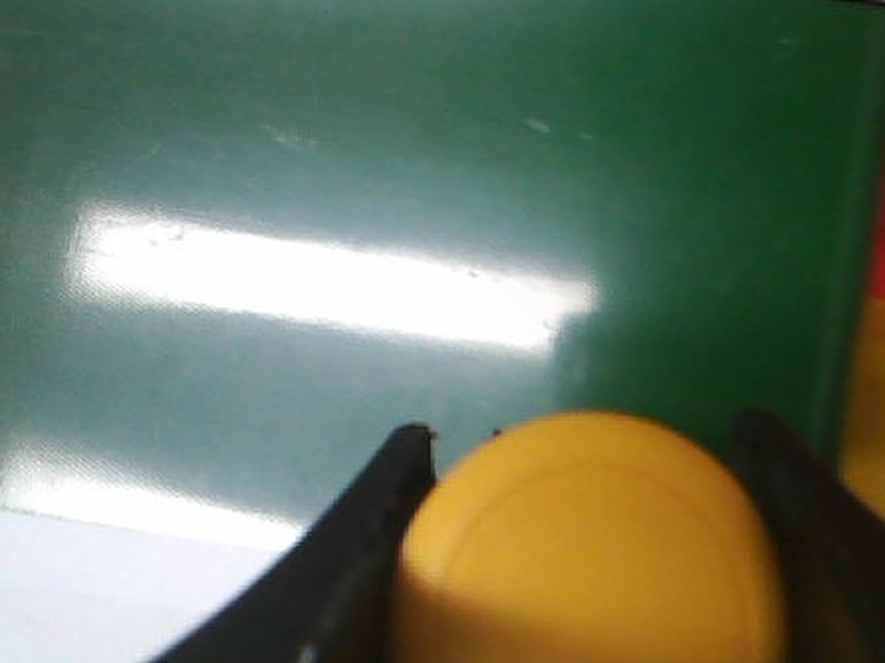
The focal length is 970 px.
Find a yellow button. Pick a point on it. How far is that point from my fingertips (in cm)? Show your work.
Where the fingertips would meet: pixel (594, 495), depth ≈ 11.7 cm
Yellow button: pixel (588, 580), depth ≈ 8.4 cm
Ahead = object depth - fingertip depth = 8.4 - 11.7 = -3.3 cm
Right of the fingertips ≈ -0.1 cm
Down from the fingertips ≈ -0.2 cm
Total distance = √(ahead² + right² + down²) = √((-3.3)² + (-0.1)² + (-0.2)²) = 3.3 cm
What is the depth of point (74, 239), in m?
0.235
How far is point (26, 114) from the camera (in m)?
0.239
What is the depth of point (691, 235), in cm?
22.7
